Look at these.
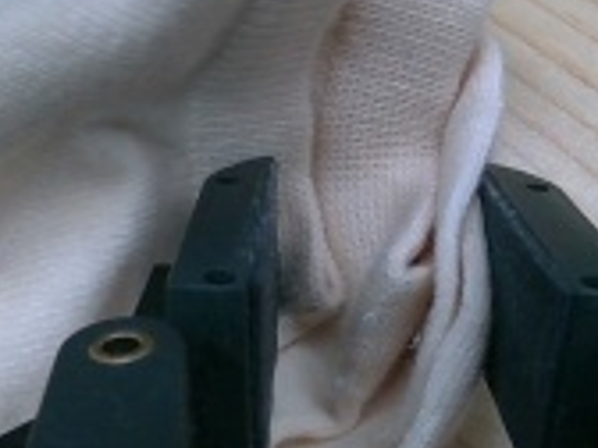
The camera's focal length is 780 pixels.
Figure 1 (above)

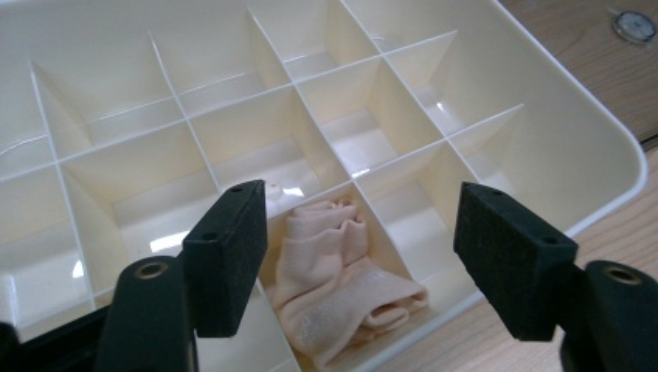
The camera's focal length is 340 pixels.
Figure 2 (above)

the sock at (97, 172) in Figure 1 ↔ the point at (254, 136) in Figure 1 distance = 19 mm.
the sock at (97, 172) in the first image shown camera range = 92 mm.
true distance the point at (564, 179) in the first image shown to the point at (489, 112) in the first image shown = 30 mm.
